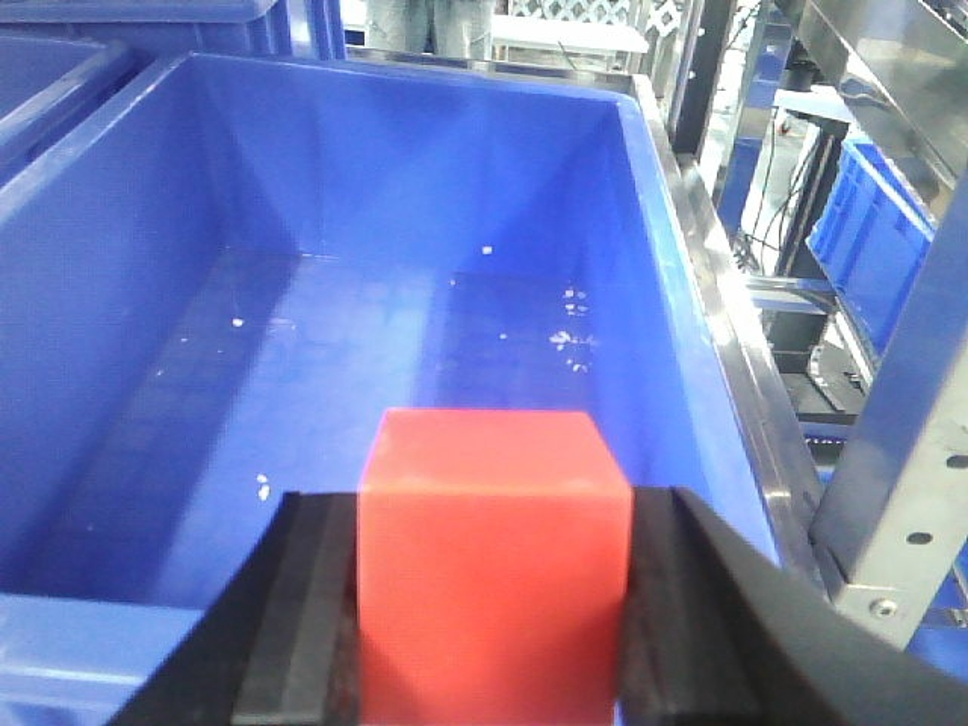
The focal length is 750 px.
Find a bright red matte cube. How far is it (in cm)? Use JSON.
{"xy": [495, 513], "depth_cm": 9.0}
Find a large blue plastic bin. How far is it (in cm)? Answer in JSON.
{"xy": [871, 235], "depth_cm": 96.1}
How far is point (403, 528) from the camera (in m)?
0.09
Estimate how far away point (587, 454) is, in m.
0.10
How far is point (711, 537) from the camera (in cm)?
9.3
